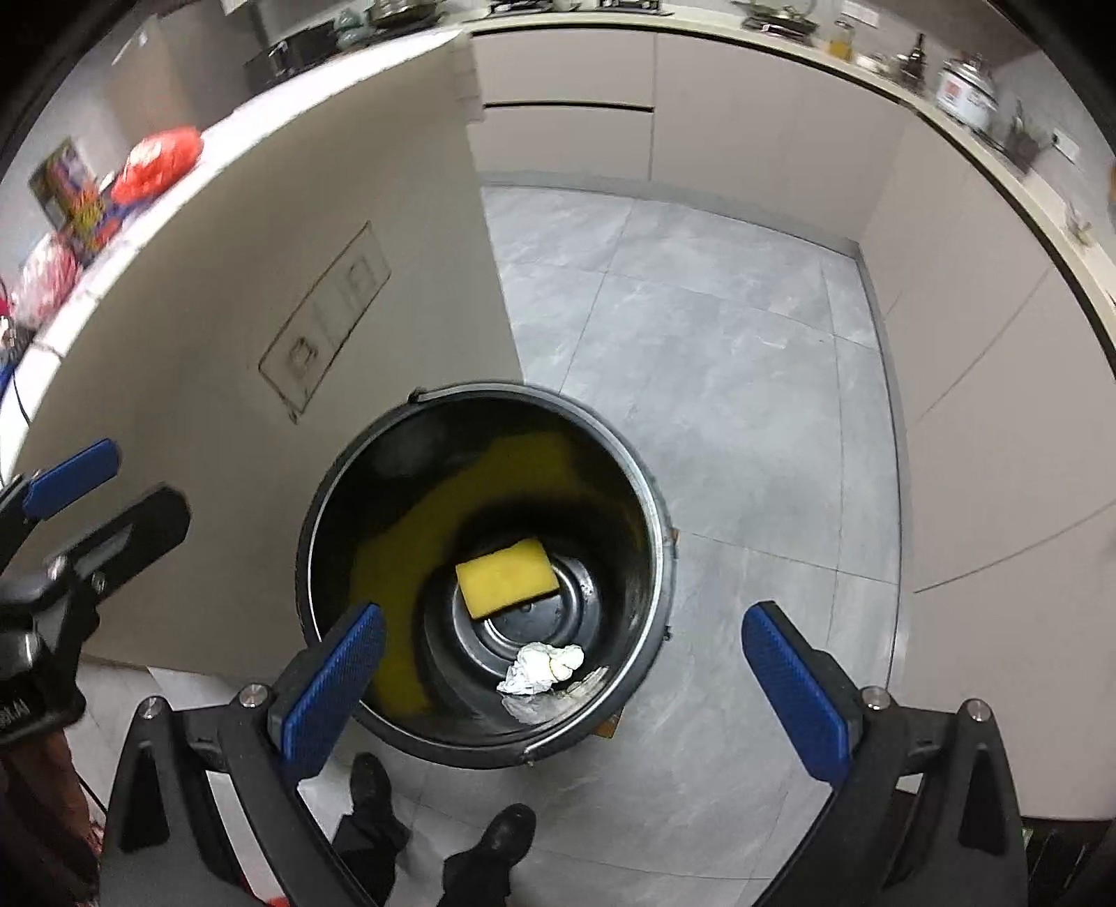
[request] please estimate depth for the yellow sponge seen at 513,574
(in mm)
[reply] 450
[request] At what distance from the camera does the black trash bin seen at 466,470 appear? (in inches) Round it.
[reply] 14
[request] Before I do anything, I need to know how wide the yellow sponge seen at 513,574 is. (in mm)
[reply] 60
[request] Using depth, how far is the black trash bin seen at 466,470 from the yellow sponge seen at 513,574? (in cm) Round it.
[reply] 15
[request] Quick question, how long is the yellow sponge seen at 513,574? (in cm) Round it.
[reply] 10
